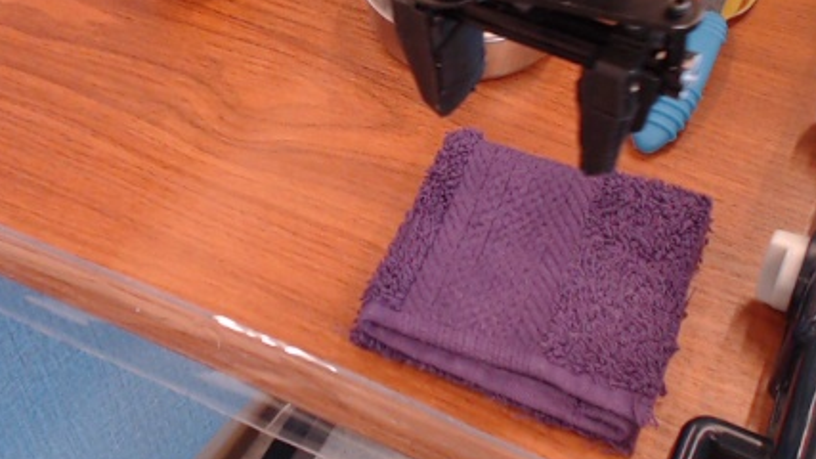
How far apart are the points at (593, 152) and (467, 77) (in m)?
0.06
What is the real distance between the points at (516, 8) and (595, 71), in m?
0.03
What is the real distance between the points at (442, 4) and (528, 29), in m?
0.03
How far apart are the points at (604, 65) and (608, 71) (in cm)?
0.2
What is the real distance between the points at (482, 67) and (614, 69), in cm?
8.0
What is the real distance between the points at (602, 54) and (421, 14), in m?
0.06
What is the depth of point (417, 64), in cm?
35.9
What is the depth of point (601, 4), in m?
0.30
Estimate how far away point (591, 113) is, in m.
0.33
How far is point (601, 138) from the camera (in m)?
0.33
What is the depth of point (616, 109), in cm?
31.9
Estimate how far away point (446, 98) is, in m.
0.37
